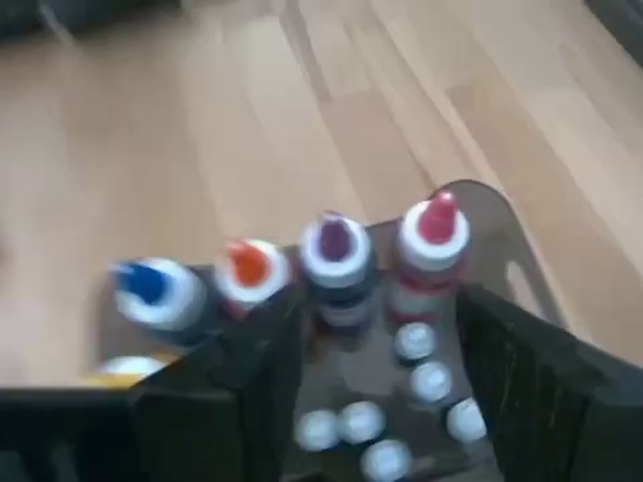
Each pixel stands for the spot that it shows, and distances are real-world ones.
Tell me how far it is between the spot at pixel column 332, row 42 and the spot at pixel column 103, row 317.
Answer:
A string stretched from the spot at pixel column 332, row 42 to the spot at pixel column 103, row 317 would measure 27.1 centimetres.
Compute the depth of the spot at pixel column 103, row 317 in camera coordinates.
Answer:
The camera sees the spot at pixel column 103, row 317 at a depth of 27.9 centimetres.
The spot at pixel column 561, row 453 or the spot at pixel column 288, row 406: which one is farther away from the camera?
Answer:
Of the spot at pixel column 561, row 453 and the spot at pixel column 288, row 406, the one sitting further away is the spot at pixel column 288, row 406.
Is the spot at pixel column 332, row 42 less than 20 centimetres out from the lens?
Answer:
No.
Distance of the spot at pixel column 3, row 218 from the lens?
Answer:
Along the camera's viewing axis, the spot at pixel column 3, row 218 is 31.5 centimetres out.
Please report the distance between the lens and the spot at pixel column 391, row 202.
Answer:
The depth of the spot at pixel column 391, row 202 is 29.4 centimetres.
